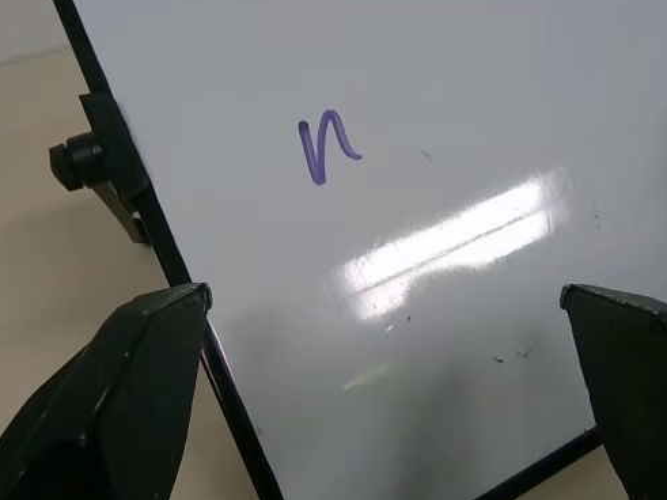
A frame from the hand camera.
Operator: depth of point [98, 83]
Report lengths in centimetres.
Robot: 15.2 cm
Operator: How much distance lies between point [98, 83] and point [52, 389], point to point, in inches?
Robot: 4.4 in
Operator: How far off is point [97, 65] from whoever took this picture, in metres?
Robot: 0.153 m
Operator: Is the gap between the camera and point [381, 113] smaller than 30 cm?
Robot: yes
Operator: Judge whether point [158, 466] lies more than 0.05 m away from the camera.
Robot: yes
